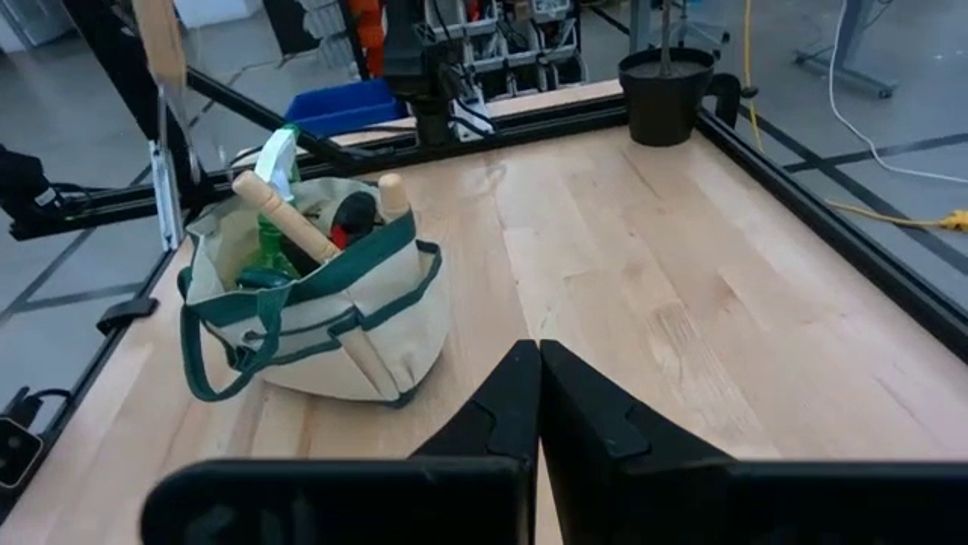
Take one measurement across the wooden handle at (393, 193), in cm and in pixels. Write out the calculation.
True size ~ 3.1 cm
Edge pixels: (392, 174), (395, 218)
Size in the image = sqrt((395 - 392)**2 + (218 - 174)**2) = 44 px
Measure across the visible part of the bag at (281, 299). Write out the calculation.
True size ~ 17.8 cm
Edge pixels: (183, 298), (446, 302)
Size in the image = sqrt((446 - 183)**2 + (302 - 298)**2) = 263 px
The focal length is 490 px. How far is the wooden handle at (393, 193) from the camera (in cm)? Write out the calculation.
Distance from the camera = focal length * true size / size in the image = 490 * 3.1 / 44 = 34.5 cm
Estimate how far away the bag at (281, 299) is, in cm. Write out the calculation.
Distance from the camera = focal length * true size / size in the image = 490 * 17.8 / 263 = 33.2 cm
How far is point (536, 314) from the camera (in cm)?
45.3
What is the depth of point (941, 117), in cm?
226.3
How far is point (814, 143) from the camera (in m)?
2.27
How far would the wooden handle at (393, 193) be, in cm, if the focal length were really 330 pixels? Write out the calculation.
Distance from the camera = focal length * true size / size in the image = 330 * 3.1 / 44 = 23.2 cm
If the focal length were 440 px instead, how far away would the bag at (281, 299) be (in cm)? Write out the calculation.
Distance from the camera = focal length * true size / size in the image = 440 * 17.8 / 263 = 29.8 cm
